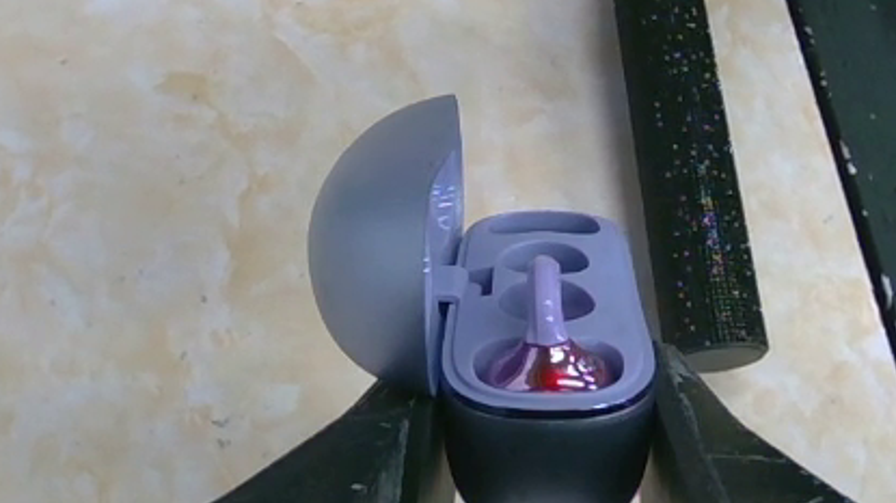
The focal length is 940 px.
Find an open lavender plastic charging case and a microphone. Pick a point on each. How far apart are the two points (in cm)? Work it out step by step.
Open lavender plastic charging case: pixel (547, 476), depth ≈ 11.0 cm
Microphone: pixel (685, 143), depth ≈ 36.8 cm
Gap across the image ≈ 8.8 cm
Depth gap = 36.8 - 11.0 = 25.8 cm
Straight-line distance = √(gap across the image² + depth gap²) = √(8.8² + 25.8²) = 27.3 cm
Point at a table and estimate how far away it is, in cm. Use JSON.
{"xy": [46, 119], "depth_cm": 35.4}
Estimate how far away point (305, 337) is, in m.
0.340
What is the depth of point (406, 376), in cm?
11.1
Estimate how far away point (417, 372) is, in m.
0.110
